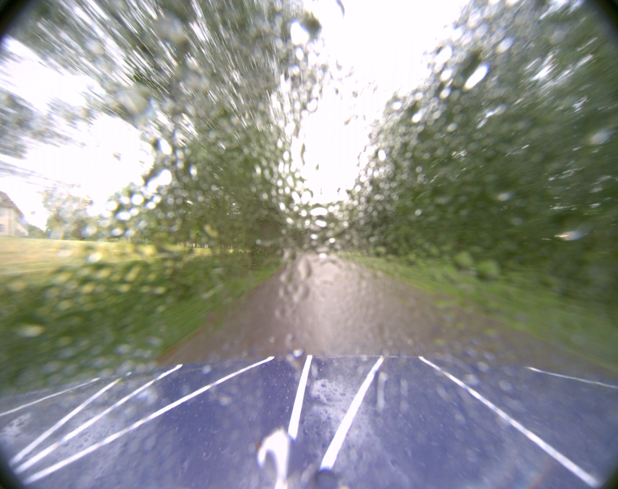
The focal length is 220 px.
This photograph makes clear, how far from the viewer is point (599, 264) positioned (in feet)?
32.1

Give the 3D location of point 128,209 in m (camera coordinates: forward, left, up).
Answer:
(55.91, 46.74, 9.46)

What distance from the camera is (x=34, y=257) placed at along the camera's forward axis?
1289 cm

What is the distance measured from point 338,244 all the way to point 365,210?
26.7 m

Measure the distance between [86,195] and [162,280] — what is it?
64819 millimetres

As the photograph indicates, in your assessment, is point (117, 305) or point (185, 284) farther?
point (185, 284)

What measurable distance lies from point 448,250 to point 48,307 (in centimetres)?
1803

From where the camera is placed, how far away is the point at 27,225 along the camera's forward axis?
74321 mm

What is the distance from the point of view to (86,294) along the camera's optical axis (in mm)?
5405

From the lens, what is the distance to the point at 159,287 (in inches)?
263

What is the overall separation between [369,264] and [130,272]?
521 inches

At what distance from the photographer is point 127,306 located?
5.58 metres

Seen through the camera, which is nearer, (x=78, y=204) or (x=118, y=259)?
(x=118, y=259)

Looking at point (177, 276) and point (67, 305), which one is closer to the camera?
point (67, 305)

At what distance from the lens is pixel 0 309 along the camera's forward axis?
4.19 meters

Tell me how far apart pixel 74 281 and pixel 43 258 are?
11.2 m

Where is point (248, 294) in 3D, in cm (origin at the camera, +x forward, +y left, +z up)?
(800, 227, -176)

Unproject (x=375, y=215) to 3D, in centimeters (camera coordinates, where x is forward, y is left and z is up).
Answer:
(2662, -806, 391)

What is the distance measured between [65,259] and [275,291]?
14.2 metres

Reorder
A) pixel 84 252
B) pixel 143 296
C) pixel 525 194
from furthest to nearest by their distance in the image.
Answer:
pixel 84 252 → pixel 525 194 → pixel 143 296

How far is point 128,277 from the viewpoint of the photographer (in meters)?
6.55

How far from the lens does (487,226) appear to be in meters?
11.8

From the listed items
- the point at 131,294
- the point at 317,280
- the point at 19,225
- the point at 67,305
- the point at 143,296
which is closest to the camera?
the point at 67,305
